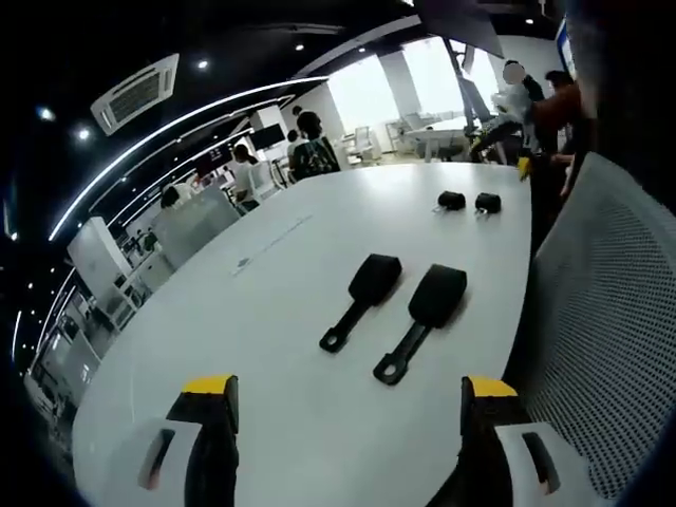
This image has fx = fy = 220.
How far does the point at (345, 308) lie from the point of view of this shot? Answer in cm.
30.6 cm
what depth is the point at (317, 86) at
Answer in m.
4.101 m
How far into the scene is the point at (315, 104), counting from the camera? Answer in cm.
436.1 cm
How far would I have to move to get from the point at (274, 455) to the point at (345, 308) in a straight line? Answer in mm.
214 mm
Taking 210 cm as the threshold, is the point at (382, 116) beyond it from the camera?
Yep
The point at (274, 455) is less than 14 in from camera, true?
Yep
